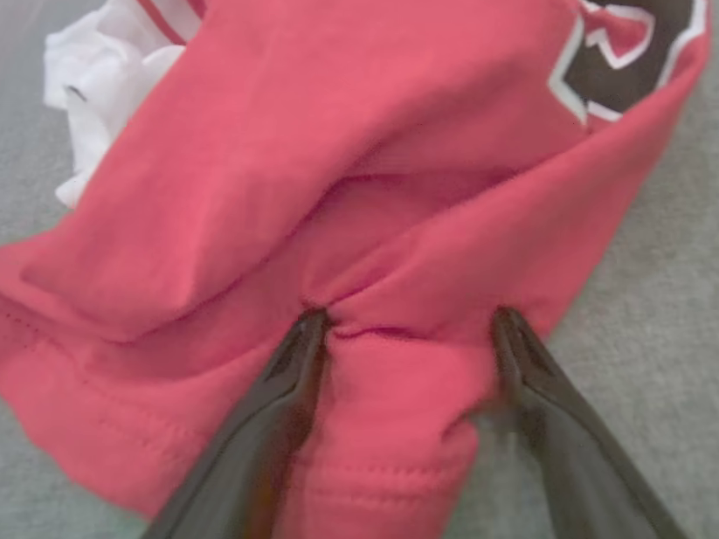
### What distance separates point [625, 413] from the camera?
The depth is 8.0 cm.

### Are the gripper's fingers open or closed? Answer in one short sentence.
The gripper's fingers are open, with a gap between them.

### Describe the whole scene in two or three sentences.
A crumpled red piece of clothing with stitched hems lies on a grey surface, with a black and white design partly showing at the upper right. Some white fabric, with red stripes next to it, is visible at the upper left. Two dark gripper fingers reach in from the bottom of the view, over the red cloth.

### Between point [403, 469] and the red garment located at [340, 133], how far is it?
The distance is about 6.3 cm.

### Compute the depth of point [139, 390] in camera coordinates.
The depth is 9.9 cm.

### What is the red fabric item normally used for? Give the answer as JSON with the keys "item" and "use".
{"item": "red garment", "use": "being worn as clothing"}

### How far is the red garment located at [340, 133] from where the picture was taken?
It's about 8.0 cm away.

